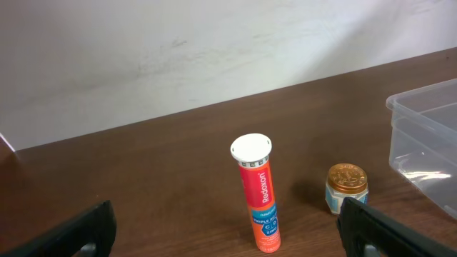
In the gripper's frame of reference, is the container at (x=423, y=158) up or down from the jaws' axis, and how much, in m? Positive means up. -0.068
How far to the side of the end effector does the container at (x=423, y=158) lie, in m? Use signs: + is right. +0.214
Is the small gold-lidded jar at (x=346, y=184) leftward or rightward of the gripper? right
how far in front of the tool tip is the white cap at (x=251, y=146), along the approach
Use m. 0.086
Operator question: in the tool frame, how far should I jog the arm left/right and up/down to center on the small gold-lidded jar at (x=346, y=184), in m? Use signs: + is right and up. (+0.122, -0.085)
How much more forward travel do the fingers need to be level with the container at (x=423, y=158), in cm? 14.3
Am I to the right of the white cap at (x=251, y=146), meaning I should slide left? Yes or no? No.
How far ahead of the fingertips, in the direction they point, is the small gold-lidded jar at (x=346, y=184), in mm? 119
